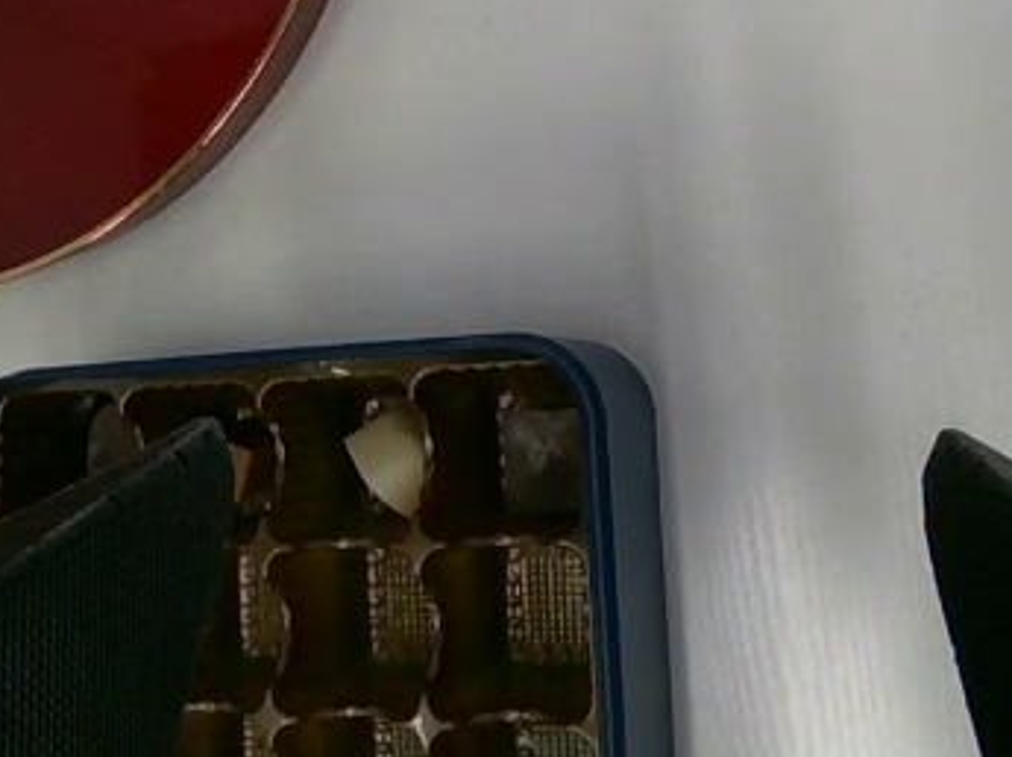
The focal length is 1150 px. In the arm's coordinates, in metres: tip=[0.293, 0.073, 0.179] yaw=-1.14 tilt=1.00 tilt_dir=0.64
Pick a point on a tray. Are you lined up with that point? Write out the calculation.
Tray: at (635, 641)
Where the gripper would land if lowered straight down: (769, 436)
Offset right in the picture ≈ -0.027 m
Offset up in the picture ≈ -0.049 m
Picture right, in the arm's axes = (cos(yaw), sin(yaw)) = (cos(-1.14), sin(-1.14)) = (0.418, -0.909)
Picture up, in the arm's axes = (-sin(yaw), cos(yaw)) = (0.909, 0.418)
Move = offset right * picture right + offset up * picture up = -0.027 * (0.418, -0.909) + (-0.049) * (0.909, 0.418) = (-0.056, 0.004) m
Goal = tip + move = (0.293, 0.073) + (-0.056, 0.004) = (0.237, 0.077) m
Length of the move = sqrt((-0.056)^2 + 0.004^2) = 0.056 m
Lined up (within 0.02 m)? 0.056 >= 0.02, so no
